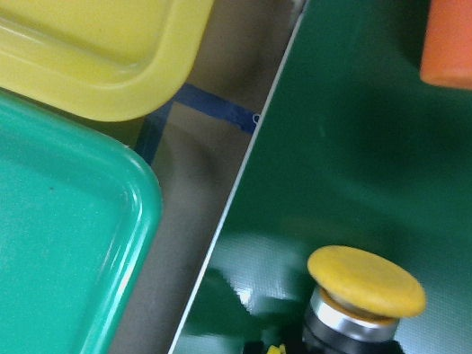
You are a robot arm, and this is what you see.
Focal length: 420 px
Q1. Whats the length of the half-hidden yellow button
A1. roughly 0.039 meters

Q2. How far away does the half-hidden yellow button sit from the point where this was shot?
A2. roughly 0.130 meters

